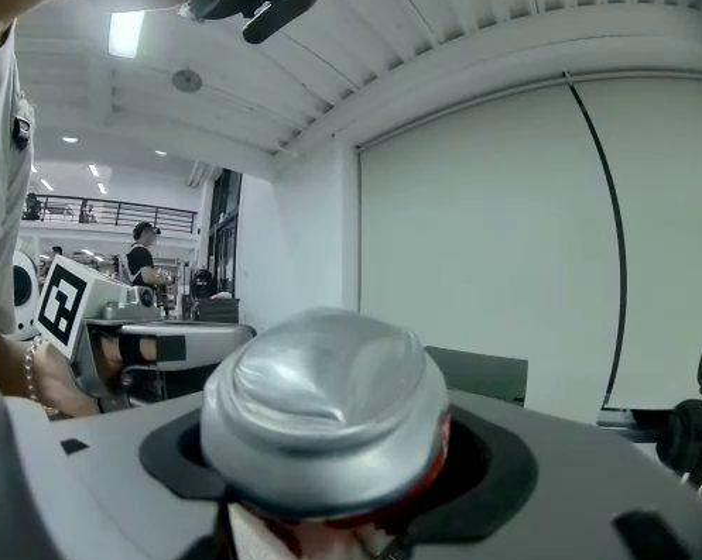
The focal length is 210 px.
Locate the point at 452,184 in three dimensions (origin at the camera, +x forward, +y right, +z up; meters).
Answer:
(1.310, 0.686, 0.635)

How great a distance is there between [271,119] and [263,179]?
1052 mm

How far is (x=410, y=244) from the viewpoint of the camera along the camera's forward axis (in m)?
1.515

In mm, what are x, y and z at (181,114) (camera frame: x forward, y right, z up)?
(1366, -1573, 1612)

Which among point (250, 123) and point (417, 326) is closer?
point (417, 326)

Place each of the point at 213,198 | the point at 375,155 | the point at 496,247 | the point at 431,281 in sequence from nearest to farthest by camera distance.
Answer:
the point at 496,247
the point at 431,281
the point at 375,155
the point at 213,198

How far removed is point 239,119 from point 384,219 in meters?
1.739

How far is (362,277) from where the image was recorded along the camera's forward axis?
5.870 ft

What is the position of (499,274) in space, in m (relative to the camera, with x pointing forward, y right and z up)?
(1.138, 0.867, 0.034)

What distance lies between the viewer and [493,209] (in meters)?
1.150

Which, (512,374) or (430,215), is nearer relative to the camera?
(512,374)

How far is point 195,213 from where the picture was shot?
19.590 feet

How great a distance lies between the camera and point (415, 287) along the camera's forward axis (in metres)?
1.485

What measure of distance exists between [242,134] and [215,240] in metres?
4.197

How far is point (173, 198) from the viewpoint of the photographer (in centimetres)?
541.2

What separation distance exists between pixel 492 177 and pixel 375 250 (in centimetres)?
97.3

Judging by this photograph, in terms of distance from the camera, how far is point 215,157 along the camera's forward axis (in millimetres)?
1879

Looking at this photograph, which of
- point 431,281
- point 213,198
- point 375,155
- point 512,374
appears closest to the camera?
point 512,374

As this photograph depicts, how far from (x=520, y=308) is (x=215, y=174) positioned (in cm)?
745.2

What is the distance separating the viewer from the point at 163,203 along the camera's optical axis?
17.090 ft

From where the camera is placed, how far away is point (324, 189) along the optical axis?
1828mm

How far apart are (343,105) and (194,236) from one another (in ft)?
22.286

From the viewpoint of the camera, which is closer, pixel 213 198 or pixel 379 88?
pixel 379 88
